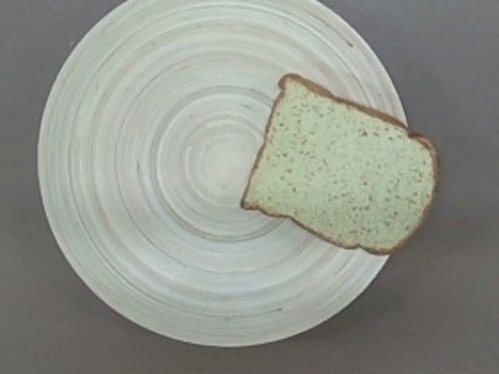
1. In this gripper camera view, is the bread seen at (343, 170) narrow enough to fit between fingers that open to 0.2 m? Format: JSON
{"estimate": true}
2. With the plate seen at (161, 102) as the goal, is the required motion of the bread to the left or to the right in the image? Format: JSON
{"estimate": "left"}
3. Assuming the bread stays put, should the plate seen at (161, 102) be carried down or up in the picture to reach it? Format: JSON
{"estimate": "down"}
